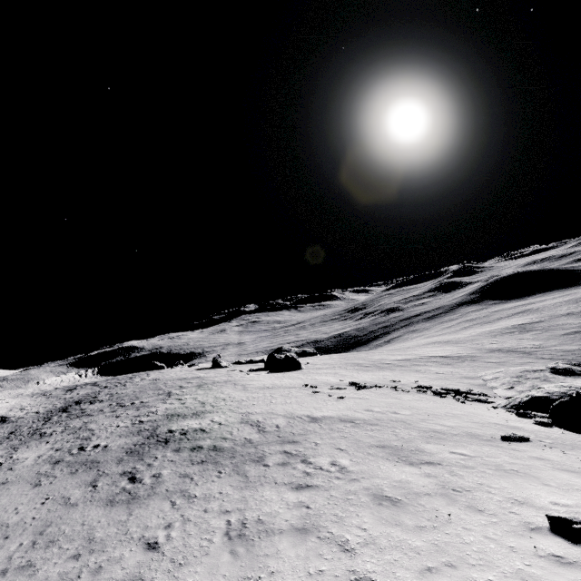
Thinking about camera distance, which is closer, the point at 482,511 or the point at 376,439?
the point at 482,511

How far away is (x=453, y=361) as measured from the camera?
140 feet

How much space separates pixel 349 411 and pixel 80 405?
3384 centimetres

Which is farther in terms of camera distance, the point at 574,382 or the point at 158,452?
the point at 574,382

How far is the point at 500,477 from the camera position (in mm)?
8602

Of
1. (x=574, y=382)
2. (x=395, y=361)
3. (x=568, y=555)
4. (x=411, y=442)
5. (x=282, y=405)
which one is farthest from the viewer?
(x=395, y=361)

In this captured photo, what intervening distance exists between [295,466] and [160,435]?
10743mm

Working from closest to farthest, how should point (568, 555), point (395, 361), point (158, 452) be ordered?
point (568, 555)
point (158, 452)
point (395, 361)

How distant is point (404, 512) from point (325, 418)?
31.3 feet

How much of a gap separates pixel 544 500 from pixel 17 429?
40925 millimetres

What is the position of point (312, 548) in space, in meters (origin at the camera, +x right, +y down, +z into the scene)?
(0.51, 5.97, 6.71)

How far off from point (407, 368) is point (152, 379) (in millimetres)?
36914

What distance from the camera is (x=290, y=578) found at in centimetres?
594

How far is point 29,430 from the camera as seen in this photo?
2733 cm

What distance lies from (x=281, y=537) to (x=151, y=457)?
10.1 metres

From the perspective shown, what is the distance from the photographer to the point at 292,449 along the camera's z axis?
41.6 ft

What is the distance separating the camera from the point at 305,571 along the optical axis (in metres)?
6.07

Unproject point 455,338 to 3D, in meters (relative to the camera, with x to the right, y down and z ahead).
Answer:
(39.56, 11.44, 69.75)

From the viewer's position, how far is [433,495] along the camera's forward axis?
8125 mm

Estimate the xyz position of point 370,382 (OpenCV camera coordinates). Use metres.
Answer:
(8.51, 9.76, 30.77)

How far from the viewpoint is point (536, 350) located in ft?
142

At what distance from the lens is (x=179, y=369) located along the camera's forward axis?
52938 millimetres

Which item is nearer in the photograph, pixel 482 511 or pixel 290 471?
pixel 482 511
